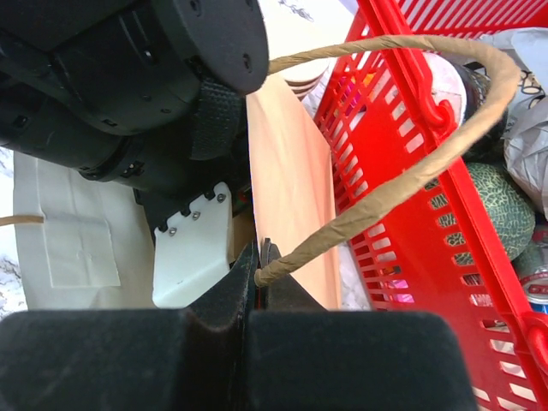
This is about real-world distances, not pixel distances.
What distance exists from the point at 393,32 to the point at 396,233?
174 millimetres

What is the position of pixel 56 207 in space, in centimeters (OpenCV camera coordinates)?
(-15.8, 0.0, 24.0)

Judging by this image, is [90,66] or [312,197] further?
[312,197]

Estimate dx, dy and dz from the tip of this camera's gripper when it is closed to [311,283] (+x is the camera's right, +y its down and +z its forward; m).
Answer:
(0.027, 0.025, 0.048)

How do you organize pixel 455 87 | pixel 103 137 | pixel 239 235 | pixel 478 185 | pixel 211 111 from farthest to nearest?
pixel 478 185 > pixel 455 87 > pixel 239 235 > pixel 103 137 > pixel 211 111

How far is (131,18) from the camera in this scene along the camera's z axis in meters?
0.088

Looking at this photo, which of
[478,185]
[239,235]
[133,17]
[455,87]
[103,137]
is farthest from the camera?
[478,185]

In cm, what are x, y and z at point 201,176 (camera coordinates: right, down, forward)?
(-4.3, -1.8, 19.6)

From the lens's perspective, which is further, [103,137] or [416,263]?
[416,263]

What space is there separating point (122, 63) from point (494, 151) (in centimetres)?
37.4

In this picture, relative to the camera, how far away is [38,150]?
13.1 centimetres

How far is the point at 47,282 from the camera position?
0.220 m

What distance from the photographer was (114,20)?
8.8cm

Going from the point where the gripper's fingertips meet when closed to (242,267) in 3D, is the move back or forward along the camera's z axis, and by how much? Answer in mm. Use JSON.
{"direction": "back", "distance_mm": 36}

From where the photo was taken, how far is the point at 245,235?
190 mm

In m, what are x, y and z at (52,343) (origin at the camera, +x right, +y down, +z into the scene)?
(-0.022, 0.013, 0.032)

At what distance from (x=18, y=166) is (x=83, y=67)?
186 mm

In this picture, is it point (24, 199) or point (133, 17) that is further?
point (24, 199)

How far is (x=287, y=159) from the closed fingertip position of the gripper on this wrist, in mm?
68

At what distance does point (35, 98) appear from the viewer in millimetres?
116

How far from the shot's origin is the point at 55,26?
0.290 ft

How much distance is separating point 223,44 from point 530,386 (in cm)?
26.4

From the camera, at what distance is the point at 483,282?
22.1 centimetres

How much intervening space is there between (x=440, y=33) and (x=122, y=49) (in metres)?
0.388

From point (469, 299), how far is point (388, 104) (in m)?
0.168

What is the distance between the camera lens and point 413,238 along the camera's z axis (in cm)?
29.7

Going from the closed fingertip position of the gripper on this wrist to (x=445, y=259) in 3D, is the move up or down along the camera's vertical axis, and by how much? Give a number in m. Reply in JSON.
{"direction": "down", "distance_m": 0.021}
